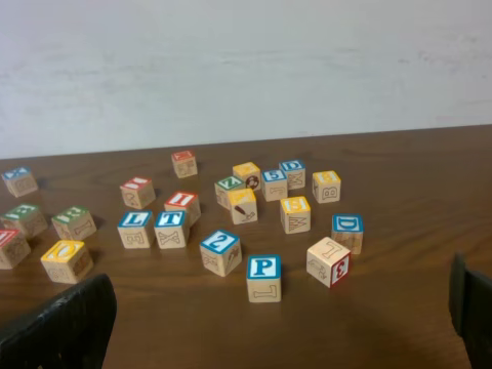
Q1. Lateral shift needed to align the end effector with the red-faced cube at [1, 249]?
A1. Left by 29 cm.

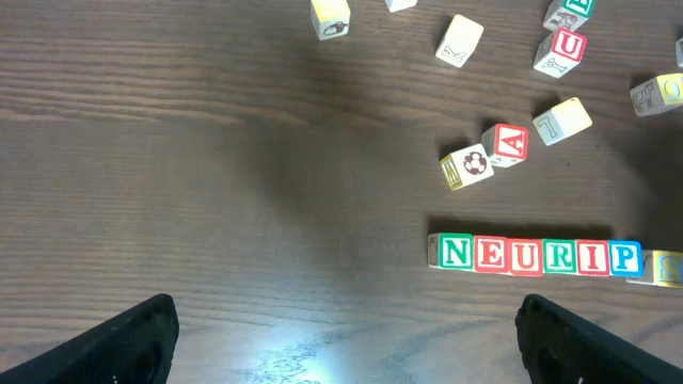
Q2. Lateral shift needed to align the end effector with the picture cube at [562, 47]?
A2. Right by 21 cm.

